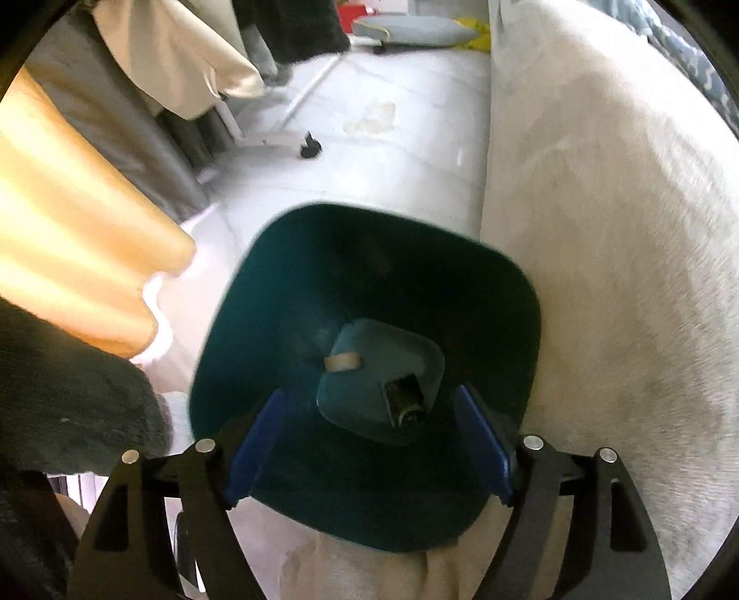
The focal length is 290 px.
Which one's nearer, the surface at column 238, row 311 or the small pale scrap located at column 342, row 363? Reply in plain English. I'd say the surface at column 238, row 311.
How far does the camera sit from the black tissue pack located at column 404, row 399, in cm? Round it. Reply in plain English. The camera is 41 centimetres from the black tissue pack located at column 404, row 399.
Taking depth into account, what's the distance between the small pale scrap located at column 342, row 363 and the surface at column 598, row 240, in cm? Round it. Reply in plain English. I'd say 38 centimetres.
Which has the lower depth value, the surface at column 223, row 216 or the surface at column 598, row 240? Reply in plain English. Going with the surface at column 598, row 240.
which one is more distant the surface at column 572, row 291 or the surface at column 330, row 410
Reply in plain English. The surface at column 330, row 410 sits farther back.
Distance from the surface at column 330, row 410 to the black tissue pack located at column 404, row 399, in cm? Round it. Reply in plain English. Roughly 12 centimetres.
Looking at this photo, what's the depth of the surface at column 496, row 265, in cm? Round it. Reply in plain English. Approximately 19 centimetres.
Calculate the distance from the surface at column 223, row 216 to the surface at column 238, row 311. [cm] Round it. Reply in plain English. Around 47 centimetres.
